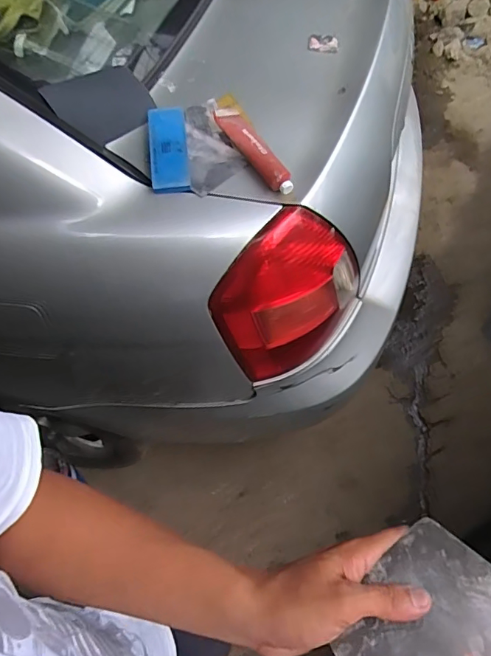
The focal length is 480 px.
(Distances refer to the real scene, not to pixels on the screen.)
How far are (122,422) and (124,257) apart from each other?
42.3cm

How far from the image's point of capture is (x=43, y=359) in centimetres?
86.9

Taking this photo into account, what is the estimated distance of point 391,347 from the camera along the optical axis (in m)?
1.676

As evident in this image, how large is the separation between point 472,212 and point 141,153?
1735 mm

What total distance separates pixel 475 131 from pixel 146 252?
2161mm

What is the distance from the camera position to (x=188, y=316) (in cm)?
79.6

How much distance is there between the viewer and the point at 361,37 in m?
0.831

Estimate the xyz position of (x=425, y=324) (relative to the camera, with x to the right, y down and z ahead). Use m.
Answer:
(0.667, -0.014, 1.739)

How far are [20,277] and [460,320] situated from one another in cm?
150.2

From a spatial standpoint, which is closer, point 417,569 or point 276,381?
point 417,569

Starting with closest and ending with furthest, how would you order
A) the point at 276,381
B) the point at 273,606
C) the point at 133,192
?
the point at 273,606 < the point at 133,192 < the point at 276,381

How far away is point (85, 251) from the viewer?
2.423 feet

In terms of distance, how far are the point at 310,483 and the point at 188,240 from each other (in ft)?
3.267

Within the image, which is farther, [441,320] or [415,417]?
[441,320]

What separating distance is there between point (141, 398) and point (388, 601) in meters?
0.694

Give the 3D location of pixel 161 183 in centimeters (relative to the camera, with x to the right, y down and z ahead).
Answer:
(-12.0, -20.5, 68.3)

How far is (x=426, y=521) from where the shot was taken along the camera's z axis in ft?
1.205

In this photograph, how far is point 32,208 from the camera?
0.693 meters

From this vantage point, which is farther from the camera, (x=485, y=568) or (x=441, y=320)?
(x=441, y=320)

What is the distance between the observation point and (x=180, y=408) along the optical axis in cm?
97.1

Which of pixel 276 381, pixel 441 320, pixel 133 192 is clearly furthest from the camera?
pixel 441 320

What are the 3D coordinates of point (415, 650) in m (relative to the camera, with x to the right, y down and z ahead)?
(0.118, 0.224, 0.326)

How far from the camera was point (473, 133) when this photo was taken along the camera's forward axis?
2271 mm
